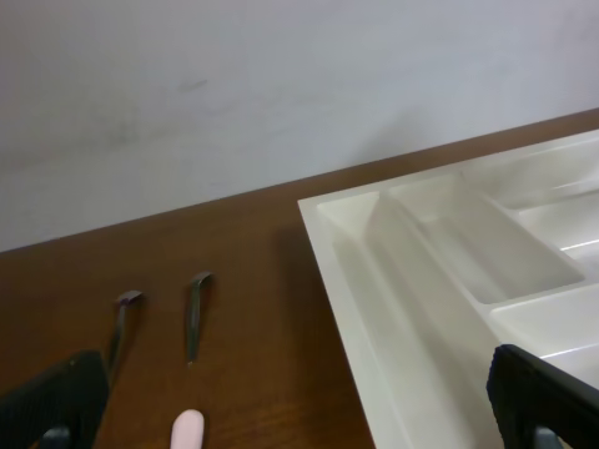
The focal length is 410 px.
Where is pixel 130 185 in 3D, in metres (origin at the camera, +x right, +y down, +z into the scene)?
(-0.248, -0.058, 0.594)

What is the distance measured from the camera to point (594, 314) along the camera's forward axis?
0.886 ft

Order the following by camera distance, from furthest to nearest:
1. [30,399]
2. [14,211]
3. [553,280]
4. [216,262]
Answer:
1. [14,211]
2. [216,262]
3. [553,280]
4. [30,399]

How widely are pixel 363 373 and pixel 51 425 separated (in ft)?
0.657

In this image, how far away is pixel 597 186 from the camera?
1.484ft

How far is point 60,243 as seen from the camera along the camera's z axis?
23.14 inches

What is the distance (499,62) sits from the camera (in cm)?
60.5

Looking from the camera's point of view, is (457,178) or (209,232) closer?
(457,178)

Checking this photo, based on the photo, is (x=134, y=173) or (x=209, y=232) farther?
(x=134, y=173)

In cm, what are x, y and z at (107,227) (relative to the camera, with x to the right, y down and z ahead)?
(-28.6, 0.5, 60.5)

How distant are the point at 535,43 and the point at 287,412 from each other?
63.0 centimetres

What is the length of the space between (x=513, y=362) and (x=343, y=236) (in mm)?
369

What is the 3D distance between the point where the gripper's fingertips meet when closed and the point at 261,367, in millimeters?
240

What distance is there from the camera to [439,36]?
0.576 metres

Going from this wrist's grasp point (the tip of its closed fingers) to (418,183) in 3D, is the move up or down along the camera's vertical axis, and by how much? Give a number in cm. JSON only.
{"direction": "up", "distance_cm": 7.8}

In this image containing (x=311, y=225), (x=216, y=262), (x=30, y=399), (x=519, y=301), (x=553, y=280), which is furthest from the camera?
(x=216, y=262)

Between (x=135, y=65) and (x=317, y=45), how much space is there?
0.244 metres

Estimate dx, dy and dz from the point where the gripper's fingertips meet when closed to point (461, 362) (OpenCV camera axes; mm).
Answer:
(117, 66, 195)

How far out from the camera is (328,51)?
561 mm

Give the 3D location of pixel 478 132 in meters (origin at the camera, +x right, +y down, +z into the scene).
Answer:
(0.288, -0.148, 0.649)

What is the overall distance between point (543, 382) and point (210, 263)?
1.365 feet

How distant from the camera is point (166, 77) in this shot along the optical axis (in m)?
0.541

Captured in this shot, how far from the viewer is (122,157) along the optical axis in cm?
57.5

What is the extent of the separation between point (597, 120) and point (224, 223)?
0.583 m

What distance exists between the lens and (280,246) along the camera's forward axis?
1.536ft

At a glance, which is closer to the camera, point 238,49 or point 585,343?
point 585,343

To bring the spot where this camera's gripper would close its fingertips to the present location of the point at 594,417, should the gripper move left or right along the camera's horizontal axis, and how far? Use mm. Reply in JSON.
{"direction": "right", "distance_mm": 47}
